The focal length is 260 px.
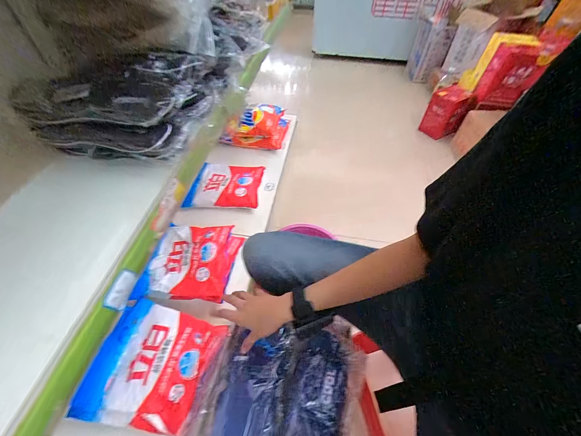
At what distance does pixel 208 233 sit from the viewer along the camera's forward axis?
846 millimetres

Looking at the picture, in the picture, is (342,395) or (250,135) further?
(250,135)

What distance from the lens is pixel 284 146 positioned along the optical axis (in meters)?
1.259

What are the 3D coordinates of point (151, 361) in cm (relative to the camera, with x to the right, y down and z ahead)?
(-34.6, 35.5, 64.9)

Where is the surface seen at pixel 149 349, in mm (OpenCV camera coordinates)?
(-358, 335, 663)

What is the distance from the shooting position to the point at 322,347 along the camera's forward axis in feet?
1.635

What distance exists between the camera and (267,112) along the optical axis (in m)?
1.242

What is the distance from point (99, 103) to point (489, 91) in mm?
1643

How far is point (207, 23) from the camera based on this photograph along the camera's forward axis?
0.520 meters

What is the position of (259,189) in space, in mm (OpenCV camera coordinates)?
(-133, -119, 1103)

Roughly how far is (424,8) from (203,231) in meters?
1.902

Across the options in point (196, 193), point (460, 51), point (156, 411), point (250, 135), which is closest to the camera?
point (156, 411)

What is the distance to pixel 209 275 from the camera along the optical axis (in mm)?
774

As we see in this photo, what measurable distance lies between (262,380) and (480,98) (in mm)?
1615

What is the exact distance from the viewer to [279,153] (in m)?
1.265

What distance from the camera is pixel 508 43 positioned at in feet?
4.271

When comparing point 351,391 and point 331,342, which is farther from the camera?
point 331,342

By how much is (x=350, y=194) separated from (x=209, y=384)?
1472 millimetres

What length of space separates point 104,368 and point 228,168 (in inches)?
31.24

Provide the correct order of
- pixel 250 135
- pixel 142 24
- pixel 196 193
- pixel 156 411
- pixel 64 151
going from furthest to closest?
pixel 250 135
pixel 196 193
pixel 156 411
pixel 142 24
pixel 64 151

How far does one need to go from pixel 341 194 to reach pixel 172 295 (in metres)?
1.258

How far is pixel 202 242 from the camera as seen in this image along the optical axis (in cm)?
82.5

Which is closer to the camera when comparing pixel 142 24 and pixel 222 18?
pixel 142 24
